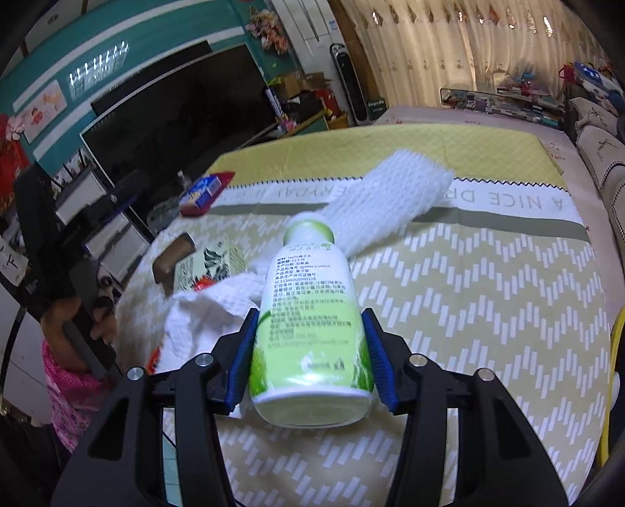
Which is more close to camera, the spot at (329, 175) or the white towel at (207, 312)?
The white towel at (207, 312).
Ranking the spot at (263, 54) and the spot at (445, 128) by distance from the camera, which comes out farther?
The spot at (263, 54).
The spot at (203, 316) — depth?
0.127 meters.
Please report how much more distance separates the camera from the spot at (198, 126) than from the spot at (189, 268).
1.189 meters.
